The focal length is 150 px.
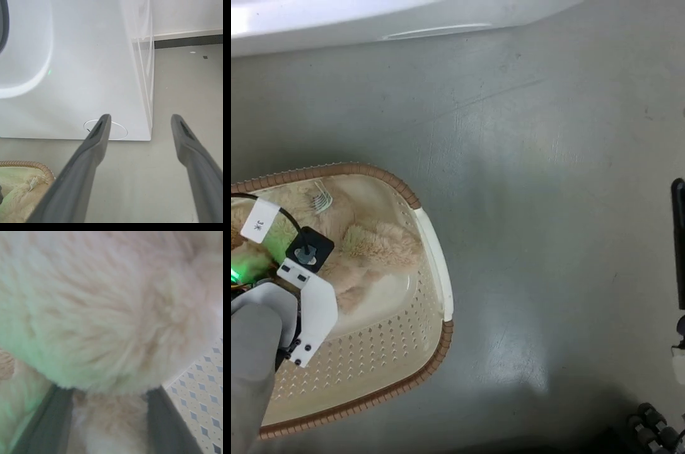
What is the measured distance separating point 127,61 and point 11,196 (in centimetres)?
34.7

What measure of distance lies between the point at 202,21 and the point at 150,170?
63.7 cm

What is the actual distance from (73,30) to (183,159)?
196mm

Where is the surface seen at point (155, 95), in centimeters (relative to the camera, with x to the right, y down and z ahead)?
(16.6, -6.2, 55.5)

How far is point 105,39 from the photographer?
0.651 ft

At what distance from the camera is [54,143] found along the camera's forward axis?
0.550m

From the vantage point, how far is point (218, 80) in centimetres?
50.6

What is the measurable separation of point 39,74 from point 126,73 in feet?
0.540

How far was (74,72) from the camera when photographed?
0.259 meters

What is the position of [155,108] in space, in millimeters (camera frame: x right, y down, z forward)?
(154, -12, 518)

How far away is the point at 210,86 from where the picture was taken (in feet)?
1.649

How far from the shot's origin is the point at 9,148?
1.972ft

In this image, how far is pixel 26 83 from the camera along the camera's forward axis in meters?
0.334

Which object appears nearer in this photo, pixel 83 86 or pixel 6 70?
pixel 83 86

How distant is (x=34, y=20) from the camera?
22.3 cm

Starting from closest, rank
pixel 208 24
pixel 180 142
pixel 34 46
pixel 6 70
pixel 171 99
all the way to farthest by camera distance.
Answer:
1. pixel 180 142
2. pixel 34 46
3. pixel 6 70
4. pixel 171 99
5. pixel 208 24

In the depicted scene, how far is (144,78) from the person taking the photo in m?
0.307

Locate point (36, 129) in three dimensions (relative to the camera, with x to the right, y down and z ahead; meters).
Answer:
(-0.218, 0.054, 0.488)

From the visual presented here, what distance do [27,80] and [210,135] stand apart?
1.565 feet

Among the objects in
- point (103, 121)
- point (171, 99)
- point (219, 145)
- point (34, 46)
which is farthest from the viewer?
point (171, 99)

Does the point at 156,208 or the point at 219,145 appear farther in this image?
the point at 219,145

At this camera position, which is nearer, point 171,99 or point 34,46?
point 34,46

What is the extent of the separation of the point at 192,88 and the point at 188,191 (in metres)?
0.353
